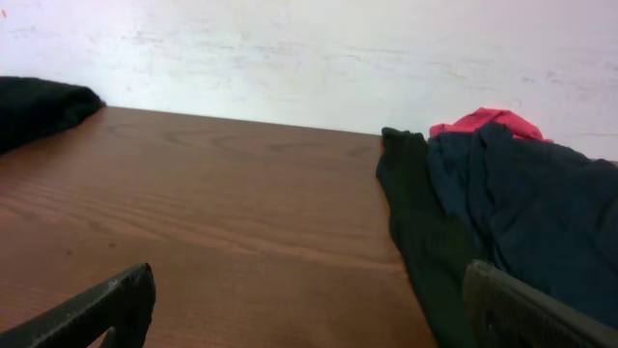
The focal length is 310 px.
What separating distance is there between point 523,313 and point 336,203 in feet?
1.114

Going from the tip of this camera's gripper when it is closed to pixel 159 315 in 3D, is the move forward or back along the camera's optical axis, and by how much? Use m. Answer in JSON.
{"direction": "forward", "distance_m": 0.167}

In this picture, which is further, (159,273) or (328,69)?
(328,69)

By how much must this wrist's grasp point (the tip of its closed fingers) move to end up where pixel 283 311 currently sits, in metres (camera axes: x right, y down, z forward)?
(-0.020, 0.086, 0.177)

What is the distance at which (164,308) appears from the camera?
0.267 metres

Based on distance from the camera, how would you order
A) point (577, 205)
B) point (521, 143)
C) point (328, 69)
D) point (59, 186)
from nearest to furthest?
1. point (577, 205)
2. point (59, 186)
3. point (521, 143)
4. point (328, 69)

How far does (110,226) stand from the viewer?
35.0 cm

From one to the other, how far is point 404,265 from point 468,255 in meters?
0.063

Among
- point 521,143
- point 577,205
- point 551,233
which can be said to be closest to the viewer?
point 551,233

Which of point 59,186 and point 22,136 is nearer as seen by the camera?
point 59,186

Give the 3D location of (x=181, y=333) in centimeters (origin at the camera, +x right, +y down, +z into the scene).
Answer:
(-10.1, 12.9, 25.1)

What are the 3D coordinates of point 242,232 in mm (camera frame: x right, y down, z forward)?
(-71, 67, 353)

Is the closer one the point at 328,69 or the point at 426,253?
the point at 426,253

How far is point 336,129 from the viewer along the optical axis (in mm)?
613

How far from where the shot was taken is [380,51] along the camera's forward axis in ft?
1.747

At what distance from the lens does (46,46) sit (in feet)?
2.026

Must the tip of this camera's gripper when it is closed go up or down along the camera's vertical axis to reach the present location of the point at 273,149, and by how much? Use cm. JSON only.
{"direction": "up", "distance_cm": 7.4}

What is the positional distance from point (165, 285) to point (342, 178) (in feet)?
0.893

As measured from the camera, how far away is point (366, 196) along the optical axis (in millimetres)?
425

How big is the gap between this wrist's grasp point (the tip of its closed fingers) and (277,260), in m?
0.234

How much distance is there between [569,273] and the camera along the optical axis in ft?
0.838

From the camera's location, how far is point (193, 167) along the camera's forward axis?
1.534 feet

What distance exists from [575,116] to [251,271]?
0.600 meters

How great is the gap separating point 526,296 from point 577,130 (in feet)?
2.120

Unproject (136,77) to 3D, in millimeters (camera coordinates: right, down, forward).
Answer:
(-339, -189, 622)

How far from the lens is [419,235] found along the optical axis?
321mm

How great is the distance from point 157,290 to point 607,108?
71.9cm
